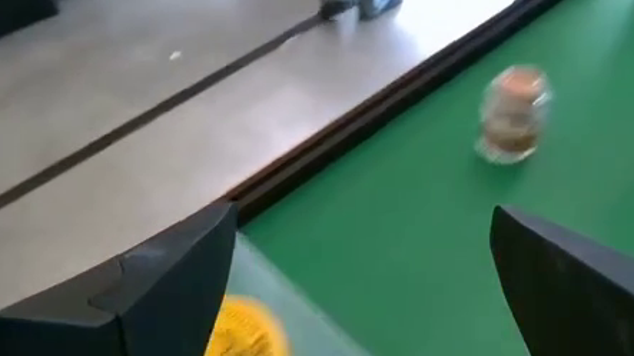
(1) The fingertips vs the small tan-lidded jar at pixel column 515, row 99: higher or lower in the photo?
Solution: lower
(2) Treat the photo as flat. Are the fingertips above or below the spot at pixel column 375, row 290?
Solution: above
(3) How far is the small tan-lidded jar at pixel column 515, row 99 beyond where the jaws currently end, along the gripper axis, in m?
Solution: 0.198
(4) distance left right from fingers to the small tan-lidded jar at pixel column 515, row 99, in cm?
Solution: right by 11.5
